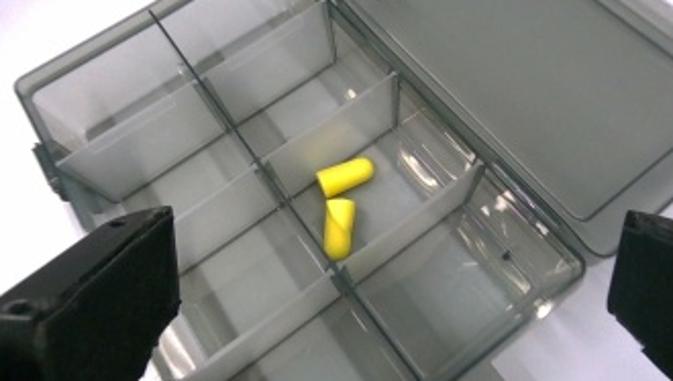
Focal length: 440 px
Estimate the true distance between the surface at column 404, row 229 and the surface at column 490, row 60. Use a full sentence. -> Taking depth into account, the surface at column 404, row 229 and the surface at column 490, row 60 are 10.8 cm apart.
Depth reading at the surface at column 537, row 274? Use a full sentence. -> The z-distance from the camera to the surface at column 537, row 274 is 17.3 cm.
What's the z-distance of the surface at column 329, row 286 from the camera? Use a full sentence. -> The camera sees the surface at column 329, row 286 at a depth of 15.5 cm.
depth from camera for the surface at column 404, row 229
Use a full sentence. -> Looking through the camera, the surface at column 404, row 229 is about 15.7 cm away.
How far into the scene is the surface at column 498, row 115, counting from the camera? Use a full sentence. -> The camera sees the surface at column 498, row 115 at a depth of 20.2 cm.
Calculate the distance from the surface at column 329, row 286 to the surface at column 472, row 60. Use a full sentence. -> The straight-line distance between the surface at column 329, row 286 and the surface at column 472, row 60 is 13.3 cm.
